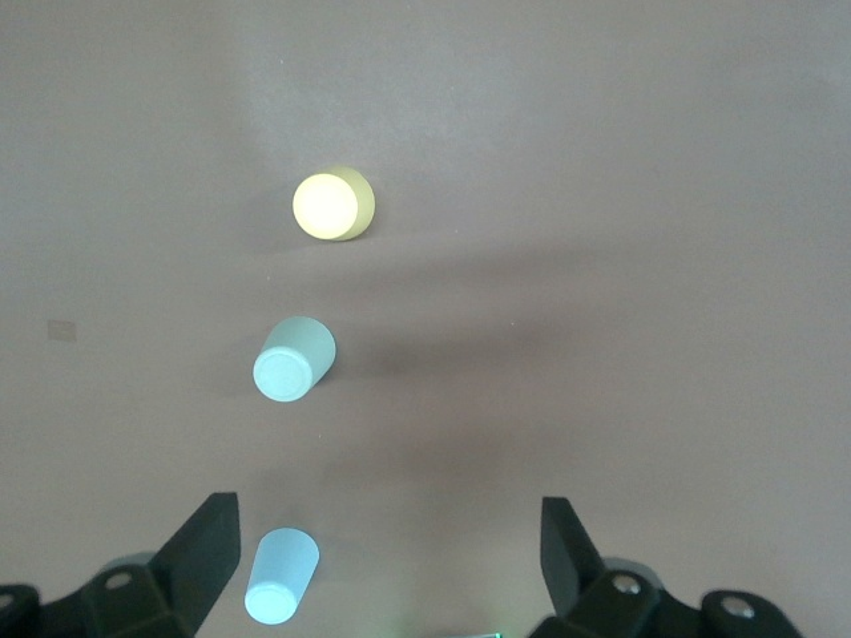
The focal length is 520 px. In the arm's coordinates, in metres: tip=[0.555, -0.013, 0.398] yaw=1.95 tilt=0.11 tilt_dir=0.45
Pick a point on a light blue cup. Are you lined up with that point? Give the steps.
Light blue cup: pixel (299, 348)
Where the gripper would land: (411, 292)
Error right in the picture ≈ -0.106 m
Error up in the picture ≈ -0.040 m
Picture right, in the arm's axes = (cos(yaw), sin(yaw)) = (cos(1.95), sin(1.95)) = (-0.370, 0.929)
Picture up, in the arm's axes = (-sin(yaw), cos(yaw)) = (-0.929, -0.370)
Move = error right * picture right + error up * picture up = -0.106 * (-0.370, 0.929) + (-0.040) * (-0.929, -0.370) = (0.076, -0.084) m
New position = tip + move = (0.555, -0.013) + (0.076, -0.084) = (0.631, -0.097) m
Length of the move = sqrt(0.076^2 + (-0.084)^2) = 0.113 m
Lined up (within 0.02 m)? 0.113 >= 0.02, so no
